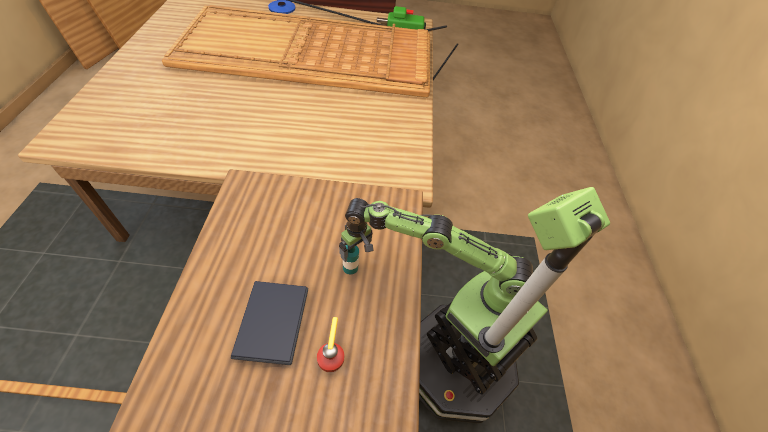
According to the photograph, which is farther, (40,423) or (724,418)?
(724,418)

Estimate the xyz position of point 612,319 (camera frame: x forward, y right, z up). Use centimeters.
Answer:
(233.7, 139.1, -63.0)

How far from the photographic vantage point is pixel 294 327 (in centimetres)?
129.7

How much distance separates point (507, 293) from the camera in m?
1.27

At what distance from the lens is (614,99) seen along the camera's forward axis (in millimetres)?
3273

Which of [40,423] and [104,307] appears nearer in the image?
[40,423]

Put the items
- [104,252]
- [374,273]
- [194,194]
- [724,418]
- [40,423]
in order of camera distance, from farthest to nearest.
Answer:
[194,194] > [104,252] > [724,418] > [40,423] > [374,273]

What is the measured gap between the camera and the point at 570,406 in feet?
6.59

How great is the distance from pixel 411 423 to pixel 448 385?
66.4 centimetres

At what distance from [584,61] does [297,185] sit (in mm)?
3515

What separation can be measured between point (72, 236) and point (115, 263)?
1.221 feet

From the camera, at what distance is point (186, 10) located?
264.4cm

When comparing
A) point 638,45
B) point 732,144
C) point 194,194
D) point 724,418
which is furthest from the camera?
point 638,45

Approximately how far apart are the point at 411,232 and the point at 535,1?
4.83 metres

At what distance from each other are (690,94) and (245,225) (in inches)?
109.91

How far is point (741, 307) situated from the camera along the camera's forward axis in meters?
1.96

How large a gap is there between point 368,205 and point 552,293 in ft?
5.73

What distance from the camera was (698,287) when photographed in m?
2.23

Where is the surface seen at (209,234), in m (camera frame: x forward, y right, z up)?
(1.535, -0.698, -0.074)

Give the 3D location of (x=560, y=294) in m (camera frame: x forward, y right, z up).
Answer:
(2.413, 1.109, -0.493)

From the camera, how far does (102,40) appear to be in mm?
3481

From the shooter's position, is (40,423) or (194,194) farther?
(194,194)

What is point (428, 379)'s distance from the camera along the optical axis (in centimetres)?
179.8
